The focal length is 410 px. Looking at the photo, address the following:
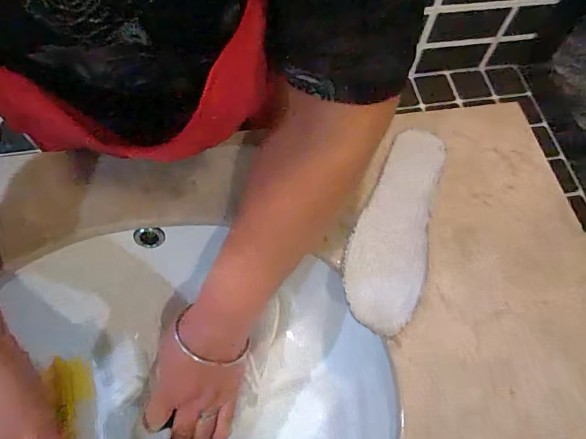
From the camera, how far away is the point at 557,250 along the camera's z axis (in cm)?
39.5

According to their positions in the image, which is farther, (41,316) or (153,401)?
(41,316)

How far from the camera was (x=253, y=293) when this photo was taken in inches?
14.28

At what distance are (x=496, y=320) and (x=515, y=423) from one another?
0.280 feet

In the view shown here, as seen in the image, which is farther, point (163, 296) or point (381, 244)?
point (163, 296)

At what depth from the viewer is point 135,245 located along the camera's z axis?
0.454 metres

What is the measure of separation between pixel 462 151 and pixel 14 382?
1.564 feet

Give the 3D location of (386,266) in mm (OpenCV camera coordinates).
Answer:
(91, 45, 394)

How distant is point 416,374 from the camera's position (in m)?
0.353

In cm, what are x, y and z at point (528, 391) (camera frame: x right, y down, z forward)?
(20.3, 14.8, 34.6)

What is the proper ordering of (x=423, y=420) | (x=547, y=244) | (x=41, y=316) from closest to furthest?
1. (x=423, y=420)
2. (x=547, y=244)
3. (x=41, y=316)

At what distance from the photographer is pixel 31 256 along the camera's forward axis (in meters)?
0.398

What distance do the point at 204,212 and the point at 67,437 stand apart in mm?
224

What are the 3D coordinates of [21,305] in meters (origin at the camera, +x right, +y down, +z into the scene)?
(-0.281, 0.089, 0.436)

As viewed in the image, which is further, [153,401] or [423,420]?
[153,401]

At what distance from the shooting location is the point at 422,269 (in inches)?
15.39

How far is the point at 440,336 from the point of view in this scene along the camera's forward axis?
36.7cm

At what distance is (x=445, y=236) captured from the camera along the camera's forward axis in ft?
1.338

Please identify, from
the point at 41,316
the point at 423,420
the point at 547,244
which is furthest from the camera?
the point at 41,316

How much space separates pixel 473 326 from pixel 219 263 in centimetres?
23.8

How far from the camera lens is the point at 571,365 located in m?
0.346

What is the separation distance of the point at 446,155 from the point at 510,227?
10.3cm

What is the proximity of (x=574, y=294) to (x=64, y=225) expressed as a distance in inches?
19.26
